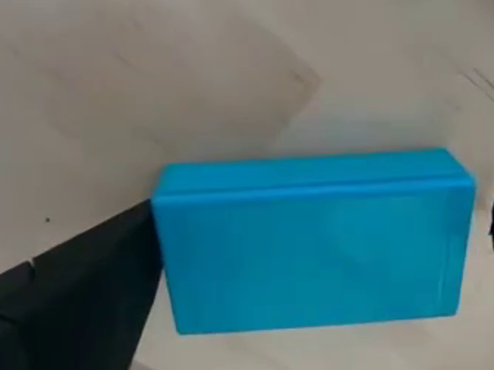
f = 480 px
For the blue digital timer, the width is 3.8 centimetres.
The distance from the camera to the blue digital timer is 9.8 centimetres.
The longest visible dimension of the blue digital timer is 6.3 centimetres.
